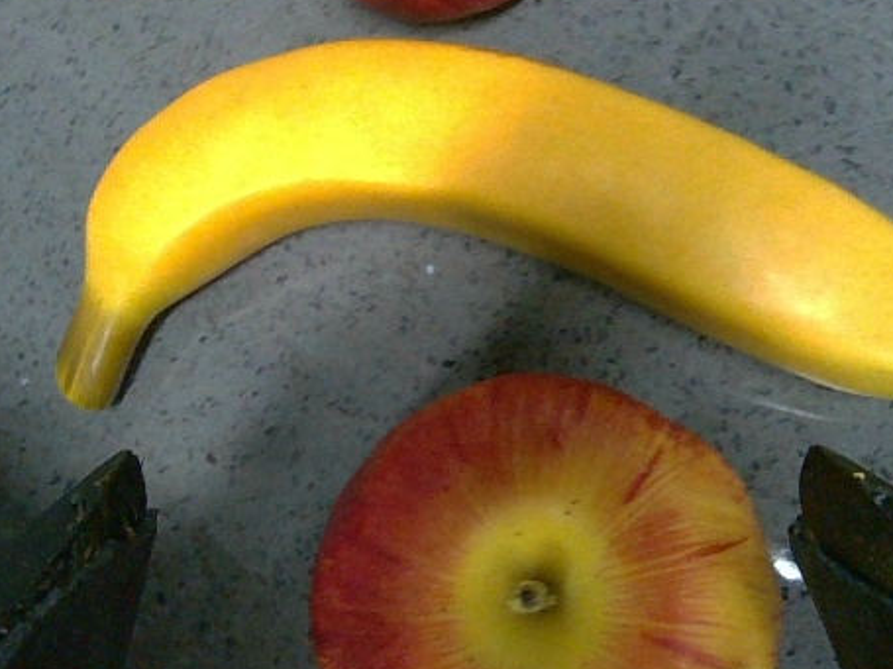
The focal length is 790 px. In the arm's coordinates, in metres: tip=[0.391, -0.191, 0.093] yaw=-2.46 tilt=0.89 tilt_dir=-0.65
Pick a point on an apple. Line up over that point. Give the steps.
Apple: at (544, 589)
Going straight down, the gripper lands at: (466, 468)
Gap right in the image ≈ 0.010 m
Gap up in the image ≈ -0.016 m
Image right, in the arm's axes = (cos(yaw), sin(yaw)) = (cos(-2.46), sin(-2.46)) = (-0.777, -0.630)
Image up, in the arm's axes = (-sin(yaw), cos(yaw)) = (0.630, -0.777)
Move = gap right × image right + gap up × image up = 0.010 × (-0.777, -0.630) + (-0.016) × (0.630, -0.777) = (-0.018, 0.006) m
New position = tip + move = (0.391, -0.191) + (-0.018, 0.006) = (0.373, -0.185) m
Distance to move = √((-0.018)² + 0.006²) = 0.019 m
Lined up before moving (within 0.02 m)? 0.019 < 0.02, so yes
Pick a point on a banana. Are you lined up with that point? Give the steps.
Banana: at (544, 197)
Going straight down, the gripper lands at: (466, 468)
Gap right in the image ≈ 0.012 m
Gap up in the image ≈ 0.055 m
Image right, in the arm's axes = (cos(yaw), sin(yaw)) = (cos(-2.46), sin(-2.46)) = (-0.777, -0.630)
Image up, in the arm's axes = (-sin(yaw), cos(yaw)) = (0.630, -0.777)
Move = gap right × image right + gap up × image up = 0.012 × (-0.777, -0.630) + 0.055 × (0.630, -0.777) = (0.025, -0.050) m
New position = tip + move = (0.391, -0.191) + (0.025, -0.050) = (0.416, -0.241) m
Distance to move = √(0.025² + (-0.050)²) = 0.056 m
Lined up (within 0.02 m)? 0.056 ≥ 0.02, so no
